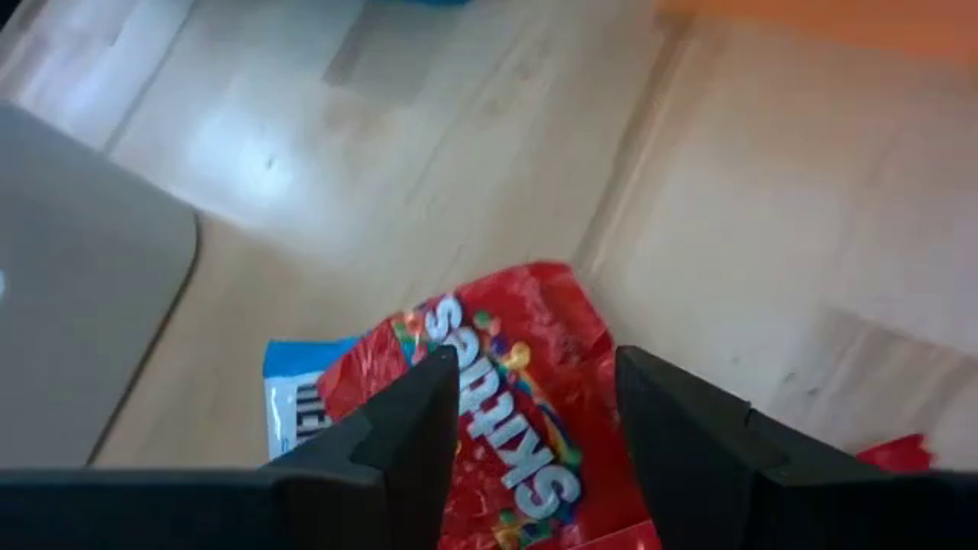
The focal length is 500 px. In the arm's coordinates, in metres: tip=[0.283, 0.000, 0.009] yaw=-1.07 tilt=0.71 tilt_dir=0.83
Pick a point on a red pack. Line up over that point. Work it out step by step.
Red pack: at (505, 405)
Going straight down, the gripper lands at: (546, 371)
Offset right in the picture ≈ -0.010 m
Offset up in the picture ≈ -0.008 m
Picture right, in the arm's axes = (cos(yaw), sin(yaw)) = (cos(-1.07), sin(-1.07)) = (0.480, -0.877)
Picture up, in the arm's axes = (-sin(yaw), cos(yaw)) = (0.877, 0.480)
Move = offset right * picture right + offset up * picture up = -0.010 * (0.480, -0.877) + (-0.008) * (0.877, 0.480) = (-0.012, 0.005) m
Target = tip + move = (0.283, 0.000) + (-0.012, 0.005) = (0.271, 0.005) m
Distance to move = sqrt((-0.012)^2 + 0.005^2) = 0.013 m
Lined up before the move (within 0.02 m)? 0.013 < 0.02, so yes
